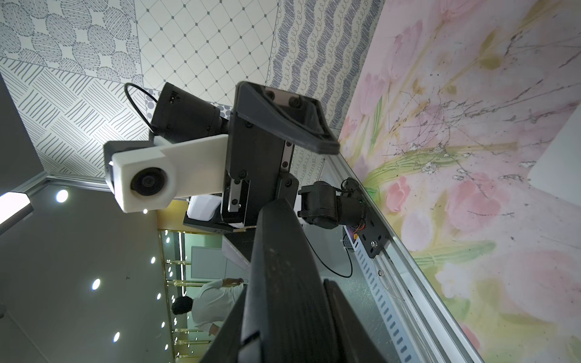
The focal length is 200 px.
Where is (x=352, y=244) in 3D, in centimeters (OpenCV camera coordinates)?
(16.0, 15.7, 50.7)

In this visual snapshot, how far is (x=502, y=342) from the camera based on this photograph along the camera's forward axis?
0.710 feet

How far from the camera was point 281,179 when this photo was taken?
0.19 metres

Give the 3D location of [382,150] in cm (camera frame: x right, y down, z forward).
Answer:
(20.9, -5.4, 44.6)

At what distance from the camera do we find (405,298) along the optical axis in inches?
13.47

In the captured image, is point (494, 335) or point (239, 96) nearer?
point (239, 96)

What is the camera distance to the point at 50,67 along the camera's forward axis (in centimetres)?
52.5

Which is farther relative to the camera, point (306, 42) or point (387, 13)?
point (306, 42)

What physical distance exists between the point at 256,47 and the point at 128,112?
0.42 m

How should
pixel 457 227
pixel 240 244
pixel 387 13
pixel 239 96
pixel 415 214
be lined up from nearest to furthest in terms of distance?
pixel 239 96 < pixel 240 244 < pixel 457 227 < pixel 415 214 < pixel 387 13

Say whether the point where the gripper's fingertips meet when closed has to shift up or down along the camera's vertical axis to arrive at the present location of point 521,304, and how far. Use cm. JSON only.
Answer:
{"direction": "down", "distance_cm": 7.0}

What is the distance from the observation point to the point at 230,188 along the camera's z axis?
183mm

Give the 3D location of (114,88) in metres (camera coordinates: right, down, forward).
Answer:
(-0.483, -0.232, 0.566)

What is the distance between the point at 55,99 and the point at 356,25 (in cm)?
85.8

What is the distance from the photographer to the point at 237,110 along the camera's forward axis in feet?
0.49

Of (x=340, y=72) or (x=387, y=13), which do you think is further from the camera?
(x=340, y=72)

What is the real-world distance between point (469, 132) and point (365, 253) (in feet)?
0.94

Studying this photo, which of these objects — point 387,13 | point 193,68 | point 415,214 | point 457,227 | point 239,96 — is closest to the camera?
point 239,96

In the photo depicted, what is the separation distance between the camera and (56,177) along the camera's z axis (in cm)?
66.3

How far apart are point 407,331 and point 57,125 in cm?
98.9

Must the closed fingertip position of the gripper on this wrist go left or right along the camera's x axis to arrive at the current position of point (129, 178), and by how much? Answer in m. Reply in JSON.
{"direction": "left", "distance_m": 0.097}

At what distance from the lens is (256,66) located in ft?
1.91

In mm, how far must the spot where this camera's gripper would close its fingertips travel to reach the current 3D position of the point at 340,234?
507

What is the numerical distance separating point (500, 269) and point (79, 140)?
0.99 m

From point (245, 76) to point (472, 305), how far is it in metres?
0.65

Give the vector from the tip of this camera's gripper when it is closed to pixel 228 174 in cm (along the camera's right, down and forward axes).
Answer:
(-5.0, -5.3, 7.4)

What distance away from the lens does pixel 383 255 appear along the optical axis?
0.40 m
